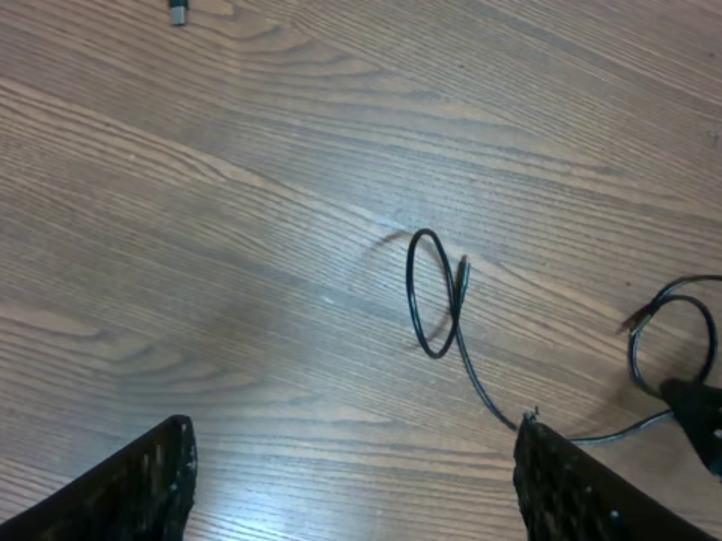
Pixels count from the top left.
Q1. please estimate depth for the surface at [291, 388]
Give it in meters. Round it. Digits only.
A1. 0.41

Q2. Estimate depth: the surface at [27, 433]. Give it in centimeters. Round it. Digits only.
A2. 38

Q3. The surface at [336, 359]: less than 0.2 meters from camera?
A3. No.

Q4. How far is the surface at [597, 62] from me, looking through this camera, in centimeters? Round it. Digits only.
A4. 45

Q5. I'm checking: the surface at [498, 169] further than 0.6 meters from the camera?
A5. No.

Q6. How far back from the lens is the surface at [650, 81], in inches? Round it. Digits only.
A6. 18

